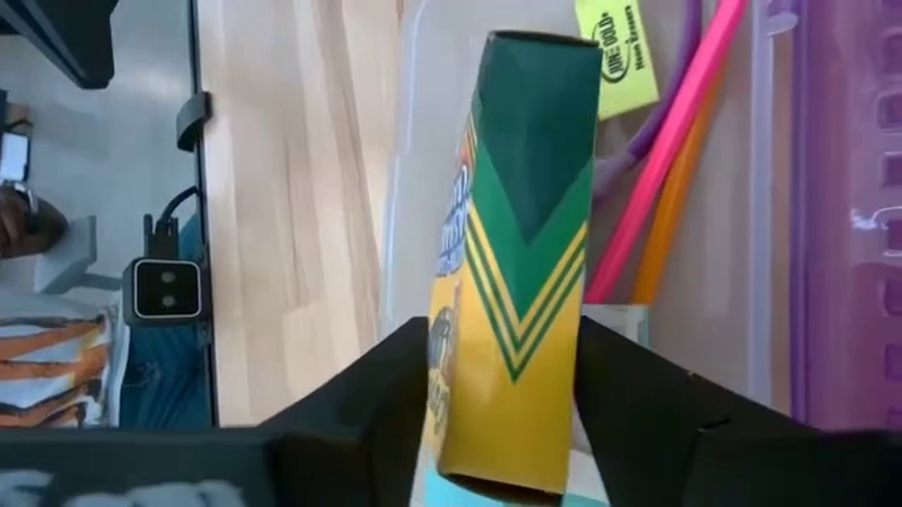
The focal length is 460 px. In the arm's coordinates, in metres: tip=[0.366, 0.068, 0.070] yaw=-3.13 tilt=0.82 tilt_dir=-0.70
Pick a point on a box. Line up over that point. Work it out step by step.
Box: pixel (515, 268)
Spot straight below the gripper: (607, 329)
Offset right in the picture ~ 0.019 m (as if seen from straight overhead; perspective puts the point's pixel left of the landing spot)
Offset up in the picture ~ 0.012 m
Picture right, in the arm's axes = (cos(yaw), sin(yaw)) = (cos(-3.13), sin(-3.13)) = (-1.000, -0.012)
Picture up, in the arm's axes = (-sin(yaw), cos(yaw)) = (0.012, -1.000)
Move = offset right * picture right + offset up * picture up = 0.019 * (-1.000, -0.012) + 0.012 * (0.012, -1.000) = (-0.019, -0.012) m
New position = tip + move = (0.366, 0.068) + (-0.019, -0.012) = (0.347, 0.056) m
Distance to move = sqrt((-0.019)**2 + (-0.012)**2) = 0.022 m
Lined up before the move (within 0.02 m)? 0.022 >= 0.02, so no
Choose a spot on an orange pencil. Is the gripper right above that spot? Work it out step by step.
Orange pencil: pixel (660, 254)
Spot straight below the gripper: (607, 329)
Offset right in the picture ~ 0.021 m
Offset up in the picture ~ 0.025 m
Picture right, in the arm's axes = (cos(yaw), sin(yaw)) = (cos(-3.13), sin(-3.13)) = (-1.000, -0.012)
Picture up, in the arm's axes = (-sin(yaw), cos(yaw)) = (0.012, -1.000)
Move = offset right * picture right + offset up * picture up = 0.021 * (-1.000, -0.012) + 0.025 * (0.012, -1.000) = (-0.021, -0.025) m
New position = tip + move = (0.366, 0.068) + (-0.021, -0.025) = (0.345, 0.043) m
Distance to move = sqrt((-0.021)**2 + (-0.025)**2) = 0.033 m
Lined up (within 0.02 m)? 0.033 >= 0.02, so no
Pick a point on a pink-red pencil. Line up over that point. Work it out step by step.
Pink-red pencil: pixel (674, 141)
Spot straight below the gripper: (607, 329)
Offset right in the picture ~ 0.029 m
Offset up in the picture ~ 0.061 m
Picture right, in the arm's axes = (cos(yaw), sin(yaw)) = (cos(-3.13), sin(-3.13)) = (-1.000, -0.012)
Picture up, in the arm's axes = (-sin(yaw), cos(yaw)) = (0.012, -1.000)
Move = offset right * picture right + offset up * picture up = 0.029 * (-1.000, -0.012) + 0.061 * (0.012, -1.000) = (-0.028, -0.061) m
New position = tip + move = (0.366, 0.068) + (-0.028, -0.061) = (0.338, 0.007) m
Distance to move = sqrt((-0.028)**2 + (-0.061)**2) = 0.067 m
Lined up before the move (within 0.02 m)? 0.067 >= 0.02, so no
